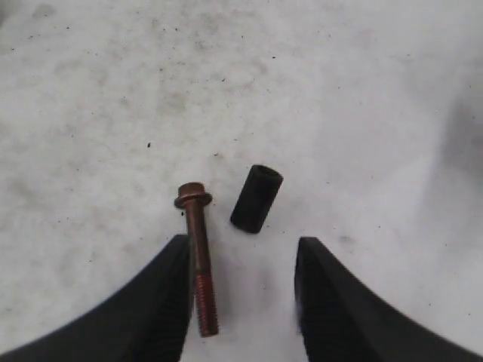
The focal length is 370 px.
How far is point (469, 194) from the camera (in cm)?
22.8
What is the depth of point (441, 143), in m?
0.244
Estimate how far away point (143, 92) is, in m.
0.242
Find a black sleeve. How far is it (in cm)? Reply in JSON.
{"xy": [256, 198], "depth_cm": 19.5}
